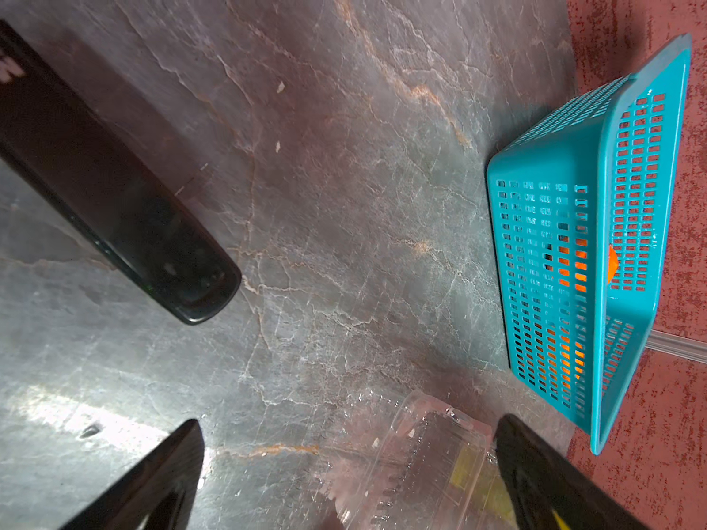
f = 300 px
The teal basket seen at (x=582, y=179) lies ahead of the gripper tips, along the gripper axis, by 6.1 inches.
With the gripper as reference, the teal basket sits to the right.
